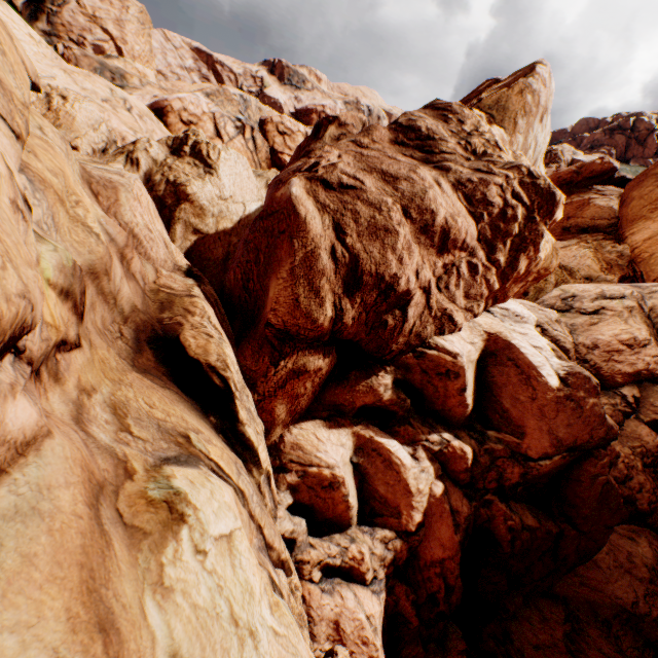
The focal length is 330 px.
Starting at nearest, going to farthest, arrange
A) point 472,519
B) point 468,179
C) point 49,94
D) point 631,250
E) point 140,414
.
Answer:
point 140,414 → point 472,519 → point 468,179 → point 49,94 → point 631,250

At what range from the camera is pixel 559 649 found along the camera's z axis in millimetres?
13625

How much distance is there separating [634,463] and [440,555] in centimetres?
1494

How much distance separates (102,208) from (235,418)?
9.14 meters

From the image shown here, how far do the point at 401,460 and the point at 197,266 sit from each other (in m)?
17.0

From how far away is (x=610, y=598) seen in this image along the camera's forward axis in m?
14.9

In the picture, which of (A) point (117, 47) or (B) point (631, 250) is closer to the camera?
(B) point (631, 250)

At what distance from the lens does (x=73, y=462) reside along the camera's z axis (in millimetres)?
4246

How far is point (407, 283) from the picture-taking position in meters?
12.9

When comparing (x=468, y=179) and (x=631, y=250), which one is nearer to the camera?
(x=468, y=179)

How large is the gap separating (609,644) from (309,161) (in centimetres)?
2432

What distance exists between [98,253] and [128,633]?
28.6 feet

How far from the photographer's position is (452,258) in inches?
579

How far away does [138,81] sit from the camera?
4278cm

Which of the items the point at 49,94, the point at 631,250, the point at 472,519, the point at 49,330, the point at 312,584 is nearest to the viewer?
the point at 49,330

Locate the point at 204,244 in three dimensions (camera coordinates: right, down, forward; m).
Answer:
(-8.18, -5.55, 21.53)

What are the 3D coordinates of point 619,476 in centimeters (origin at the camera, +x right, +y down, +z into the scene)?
(1597, 811, 1809)

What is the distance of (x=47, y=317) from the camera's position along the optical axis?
5387 mm

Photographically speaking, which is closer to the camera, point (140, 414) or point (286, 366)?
point (140, 414)

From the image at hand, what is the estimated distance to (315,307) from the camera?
12117 mm

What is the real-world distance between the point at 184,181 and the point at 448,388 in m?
19.0

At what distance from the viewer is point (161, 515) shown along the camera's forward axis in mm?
5238

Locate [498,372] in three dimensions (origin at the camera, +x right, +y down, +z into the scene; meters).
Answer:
(7.04, 1.82, 13.69)
